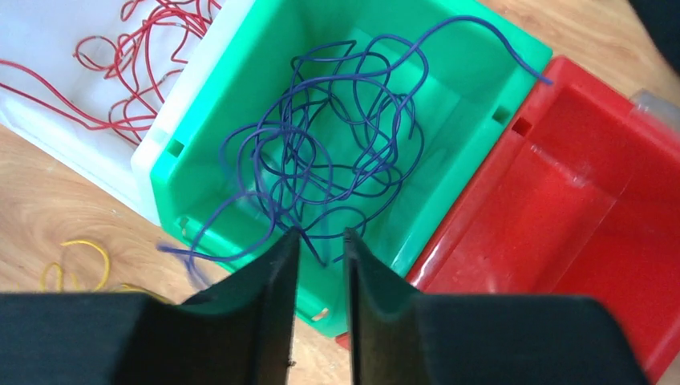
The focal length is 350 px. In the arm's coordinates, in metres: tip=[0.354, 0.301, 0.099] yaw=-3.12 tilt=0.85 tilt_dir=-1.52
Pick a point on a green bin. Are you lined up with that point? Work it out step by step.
Green bin: at (473, 119)
Where the gripper would land if it went straight down: (331, 218)
Error right in the image ≈ 0.069 m
Error up in the image ≈ 0.053 m
Image right, in the arm's axes = (cos(yaw), sin(yaw)) = (cos(-3.12), sin(-3.12)) = (-1.000, -0.022)
Image up, in the arm's axes = (-sin(yaw), cos(yaw)) = (0.022, -1.000)
Move = error right × image right + error up × image up = 0.069 × (-1.000, -0.022) + 0.053 × (0.022, -1.000) = (-0.068, -0.055) m
Goal = tip + move = (0.354, 0.301) + (-0.068, -0.055) = (0.286, 0.246) m
Distance to move = √((-0.068)² + (-0.055)²) = 0.087 m
Lined up (within 0.02 m)? 0.087 ≥ 0.02, so no
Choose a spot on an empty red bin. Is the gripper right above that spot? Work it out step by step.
Empty red bin: at (577, 200)
Where the gripper would land if it went straight down: (331, 218)
Error right in the image ≈ 0.159 m
Error up in the image ≈ 0.012 m
Image right, in the arm's axes = (cos(yaw), sin(yaw)) = (cos(-3.12), sin(-3.12)) = (-1.000, -0.022)
Image up, in the arm's axes = (-sin(yaw), cos(yaw)) = (0.022, -1.000)
Move = error right × image right + error up × image up = 0.159 × (-1.000, -0.022) + 0.012 × (0.022, -1.000) = (-0.159, -0.015) m
Goal = tip + move = (0.354, 0.301) + (-0.159, -0.015) = (0.195, 0.286) m
Distance to move = √((-0.159)² + (-0.015)²) = 0.160 m
Lined up (within 0.02 m)? 0.160 ≥ 0.02, so no
